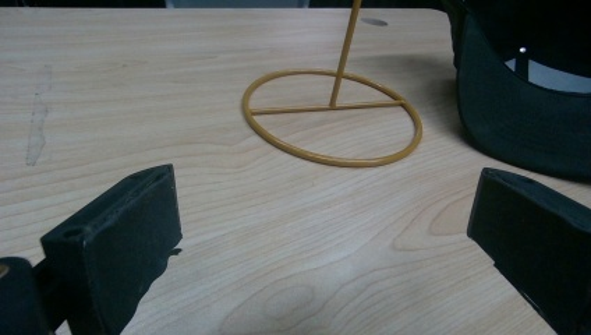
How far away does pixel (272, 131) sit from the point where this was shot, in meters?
about 0.238 m
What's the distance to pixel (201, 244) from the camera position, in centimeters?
about 15.4 cm
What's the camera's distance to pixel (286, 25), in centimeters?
about 46.2 cm
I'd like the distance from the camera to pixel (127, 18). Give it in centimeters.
about 40.3 cm
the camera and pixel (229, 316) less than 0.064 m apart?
no
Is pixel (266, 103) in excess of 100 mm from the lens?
yes
